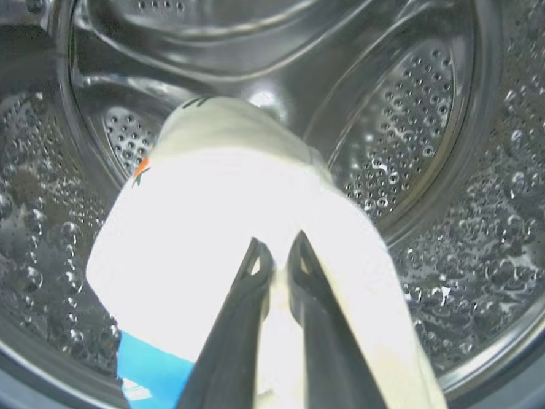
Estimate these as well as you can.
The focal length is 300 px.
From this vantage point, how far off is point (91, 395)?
8.5 inches
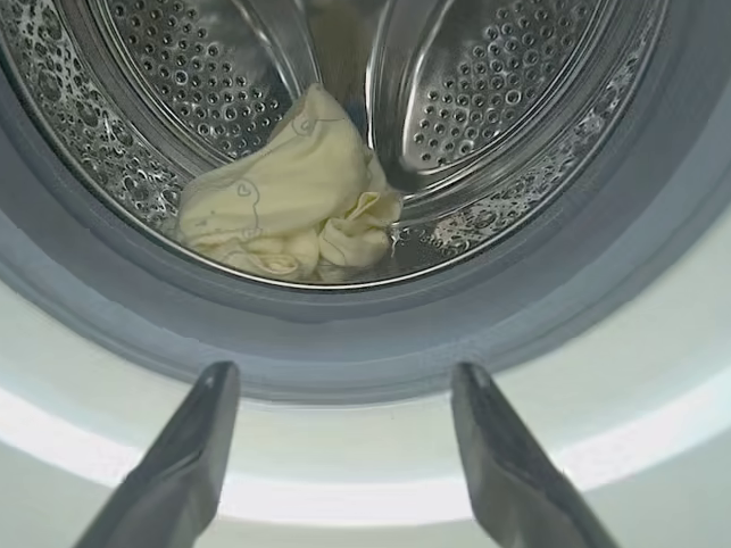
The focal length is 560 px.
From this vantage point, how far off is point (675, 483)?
11.0 inches
